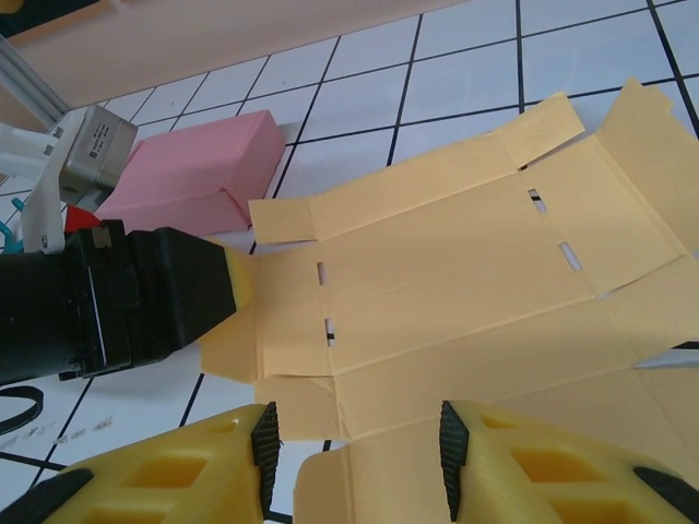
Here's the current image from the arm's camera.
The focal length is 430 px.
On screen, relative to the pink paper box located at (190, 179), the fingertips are lower.
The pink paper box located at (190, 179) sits 311 mm from the gripper's fingertips.
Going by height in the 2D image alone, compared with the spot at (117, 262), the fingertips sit lower.
